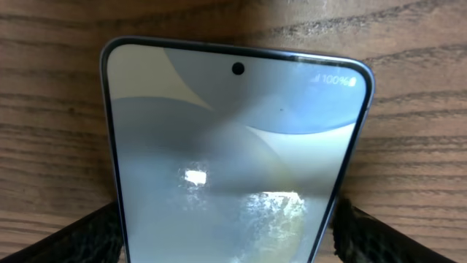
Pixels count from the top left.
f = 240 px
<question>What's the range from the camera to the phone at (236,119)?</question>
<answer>about 7.3 cm</answer>
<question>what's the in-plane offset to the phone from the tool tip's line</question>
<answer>0.2 cm right / 4.4 cm up</answer>
